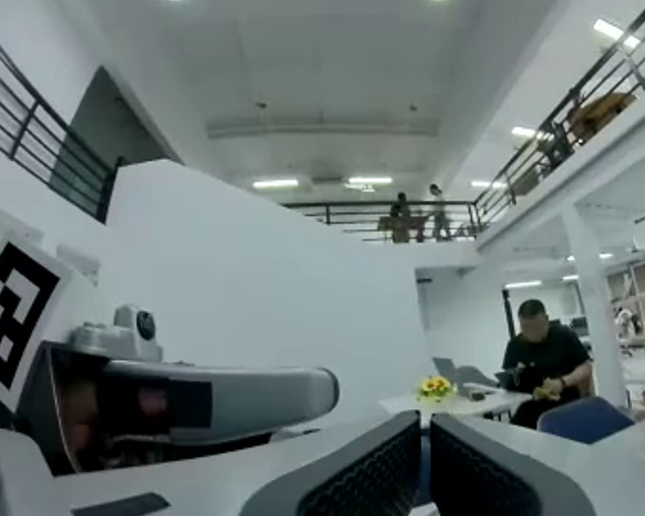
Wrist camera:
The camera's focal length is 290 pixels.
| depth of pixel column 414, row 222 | 5.12 m |
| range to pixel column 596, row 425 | 0.51 m |
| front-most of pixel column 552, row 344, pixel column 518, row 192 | pixel column 552, row 344 |
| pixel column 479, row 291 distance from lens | 5.25 m |
